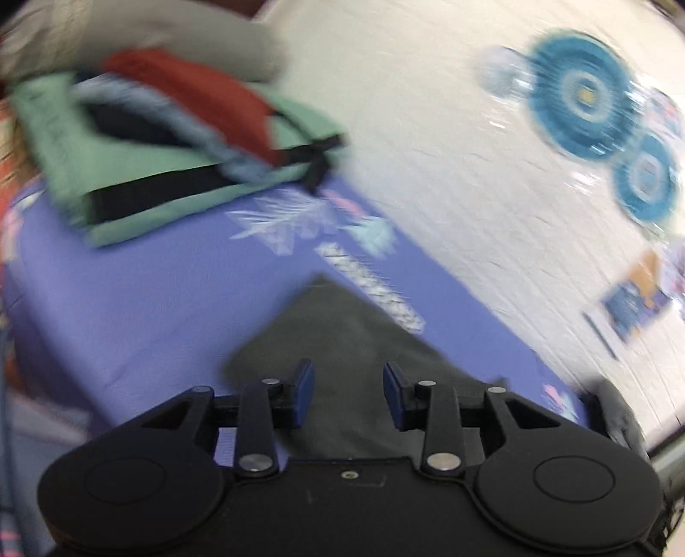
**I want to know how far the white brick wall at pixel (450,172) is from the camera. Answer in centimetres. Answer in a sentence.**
By my estimate, the white brick wall at pixel (450,172) is 62.5 cm from the camera.

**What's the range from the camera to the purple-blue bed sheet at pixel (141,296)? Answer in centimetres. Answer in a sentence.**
From the viewpoint of this photo, the purple-blue bed sheet at pixel (141,296) is 21.5 cm away.

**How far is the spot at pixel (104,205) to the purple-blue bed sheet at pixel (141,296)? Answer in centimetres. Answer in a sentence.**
The spot at pixel (104,205) and the purple-blue bed sheet at pixel (141,296) sit about 8.5 cm from each other.

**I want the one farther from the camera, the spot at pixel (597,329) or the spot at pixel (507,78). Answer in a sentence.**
Comparing how far the spot at pixel (597,329) and the spot at pixel (507,78) are from the camera, the farther is the spot at pixel (597,329).

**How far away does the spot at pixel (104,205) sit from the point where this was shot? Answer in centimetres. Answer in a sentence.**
The photo places the spot at pixel (104,205) at a depth of 19.6 cm.

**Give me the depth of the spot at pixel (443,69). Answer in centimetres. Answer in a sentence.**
From the viewpoint of this photo, the spot at pixel (443,69) is 52.7 cm away.

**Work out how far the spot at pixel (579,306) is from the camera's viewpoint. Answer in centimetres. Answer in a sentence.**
The range from the camera to the spot at pixel (579,306) is 63.4 cm.

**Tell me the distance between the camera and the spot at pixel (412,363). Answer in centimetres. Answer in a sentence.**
The range from the camera to the spot at pixel (412,363) is 29.2 cm.

